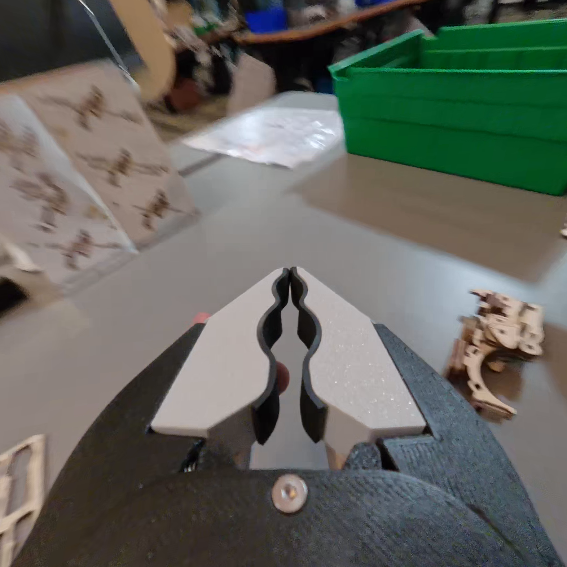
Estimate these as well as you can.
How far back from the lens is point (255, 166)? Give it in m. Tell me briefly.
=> Close to 0.465 meters.
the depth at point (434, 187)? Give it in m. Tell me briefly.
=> Estimated at 0.329 meters.
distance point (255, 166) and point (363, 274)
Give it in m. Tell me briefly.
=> Close to 0.296 meters.
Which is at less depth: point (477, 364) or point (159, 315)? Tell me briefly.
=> Looks like point (477, 364).
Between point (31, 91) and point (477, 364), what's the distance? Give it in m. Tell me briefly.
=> Around 0.423 meters, point to point.
